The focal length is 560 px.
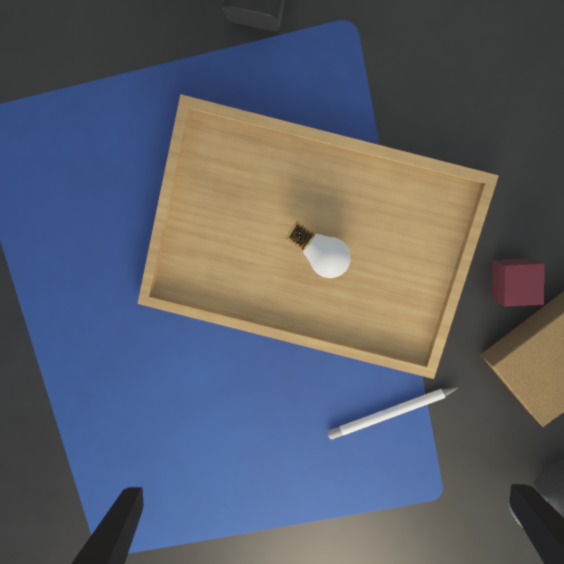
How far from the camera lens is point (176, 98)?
422mm

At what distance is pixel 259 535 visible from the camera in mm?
487

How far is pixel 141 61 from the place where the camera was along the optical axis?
0.419m

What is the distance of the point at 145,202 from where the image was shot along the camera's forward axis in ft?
1.435

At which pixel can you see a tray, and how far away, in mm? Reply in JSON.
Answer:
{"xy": [329, 192], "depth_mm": 427}

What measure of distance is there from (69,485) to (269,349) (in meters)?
0.214

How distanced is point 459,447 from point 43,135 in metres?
0.415

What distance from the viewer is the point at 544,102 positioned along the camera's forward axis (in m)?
0.412

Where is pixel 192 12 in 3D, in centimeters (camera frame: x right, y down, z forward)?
(-6.5, -19.7, 41.1)

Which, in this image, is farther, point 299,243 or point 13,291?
point 13,291

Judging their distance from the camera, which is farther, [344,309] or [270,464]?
[270,464]

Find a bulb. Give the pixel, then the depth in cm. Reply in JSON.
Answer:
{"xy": [321, 251], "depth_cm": 40.8}

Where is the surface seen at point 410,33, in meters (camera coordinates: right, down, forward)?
(0.093, -0.180, 0.407)

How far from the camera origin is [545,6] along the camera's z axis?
40.0 centimetres

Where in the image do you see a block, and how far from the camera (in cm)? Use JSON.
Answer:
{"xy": [518, 282], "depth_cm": 40.8}

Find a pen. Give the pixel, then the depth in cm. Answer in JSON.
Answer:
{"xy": [390, 412], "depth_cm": 45.3}

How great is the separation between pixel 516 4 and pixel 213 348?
0.342 metres

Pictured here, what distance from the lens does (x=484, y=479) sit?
46.8 cm

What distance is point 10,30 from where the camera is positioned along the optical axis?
41.8 cm

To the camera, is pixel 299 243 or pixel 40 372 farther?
pixel 40 372

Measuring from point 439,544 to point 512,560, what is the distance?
0.064m
